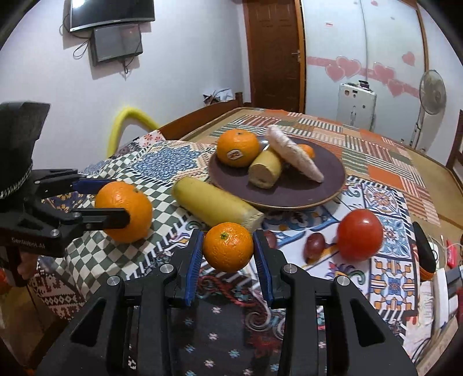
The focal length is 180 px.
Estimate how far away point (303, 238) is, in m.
0.16
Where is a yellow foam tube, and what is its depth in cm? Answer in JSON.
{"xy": [134, 112], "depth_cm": 113.7}
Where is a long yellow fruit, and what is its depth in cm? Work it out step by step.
Position in the image: (213, 205)
Edges: (207, 224), (224, 190)
Size in the image = √((224 - 207)² + (224 - 190)²) = 38 px
Actual size ≈ 3.7 cm
Depth = focal length · actual size / size in the image = 180 · 3.7 / 38 = 17.5 cm
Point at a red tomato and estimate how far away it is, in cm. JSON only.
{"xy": [360, 230], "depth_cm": 11.4}
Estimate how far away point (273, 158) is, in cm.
21.1
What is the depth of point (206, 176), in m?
0.27
